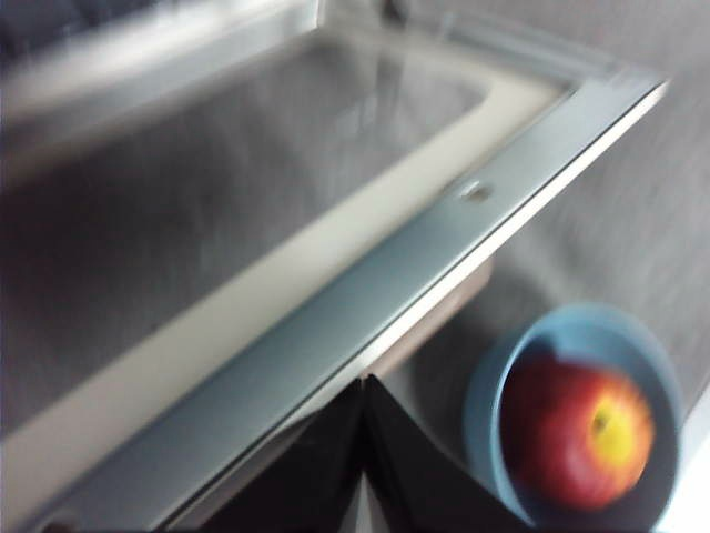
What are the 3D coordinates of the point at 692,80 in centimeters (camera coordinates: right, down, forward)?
(27.2, -15.4, 41.6)

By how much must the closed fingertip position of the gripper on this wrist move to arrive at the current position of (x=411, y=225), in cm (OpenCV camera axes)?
(1.3, -4.2, 2.3)

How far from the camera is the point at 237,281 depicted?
0.145 metres

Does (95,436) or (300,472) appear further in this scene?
(95,436)

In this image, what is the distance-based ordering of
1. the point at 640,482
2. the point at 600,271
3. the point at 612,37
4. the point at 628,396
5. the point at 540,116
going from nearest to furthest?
the point at 540,116
the point at 628,396
the point at 640,482
the point at 600,271
the point at 612,37

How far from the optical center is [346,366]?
117 mm

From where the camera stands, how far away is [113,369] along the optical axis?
0.128m

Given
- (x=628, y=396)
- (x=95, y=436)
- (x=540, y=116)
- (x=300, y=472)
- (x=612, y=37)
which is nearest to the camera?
(x=300, y=472)

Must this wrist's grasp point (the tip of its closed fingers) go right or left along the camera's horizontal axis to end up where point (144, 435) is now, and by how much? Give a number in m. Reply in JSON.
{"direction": "left", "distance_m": 0.049}

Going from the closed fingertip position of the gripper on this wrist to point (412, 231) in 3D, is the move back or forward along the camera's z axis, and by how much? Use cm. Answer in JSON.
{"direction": "forward", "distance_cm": 2.1}

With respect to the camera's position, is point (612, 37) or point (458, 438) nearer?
point (458, 438)

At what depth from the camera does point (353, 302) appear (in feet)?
0.424

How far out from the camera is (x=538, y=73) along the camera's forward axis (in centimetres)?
20.9

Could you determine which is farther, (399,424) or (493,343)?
(493,343)

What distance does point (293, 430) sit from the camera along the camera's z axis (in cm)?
11.1

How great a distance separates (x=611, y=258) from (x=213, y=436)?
1.025ft

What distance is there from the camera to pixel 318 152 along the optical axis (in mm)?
218

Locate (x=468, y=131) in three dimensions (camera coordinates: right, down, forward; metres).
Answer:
(0.040, -0.051, 0.189)

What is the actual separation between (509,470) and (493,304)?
0.093 metres

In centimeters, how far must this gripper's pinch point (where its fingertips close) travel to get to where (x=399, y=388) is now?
15.0

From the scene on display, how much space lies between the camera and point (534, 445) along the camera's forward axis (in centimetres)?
24.0

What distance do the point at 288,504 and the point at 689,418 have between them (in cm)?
36.5

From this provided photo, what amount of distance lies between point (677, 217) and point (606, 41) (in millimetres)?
144

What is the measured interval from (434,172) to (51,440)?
134 millimetres

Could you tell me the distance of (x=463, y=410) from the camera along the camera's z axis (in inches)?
10.93

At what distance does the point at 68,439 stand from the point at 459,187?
122 mm

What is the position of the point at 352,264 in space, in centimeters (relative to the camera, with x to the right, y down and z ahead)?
(-0.3, -0.1, 14.1)
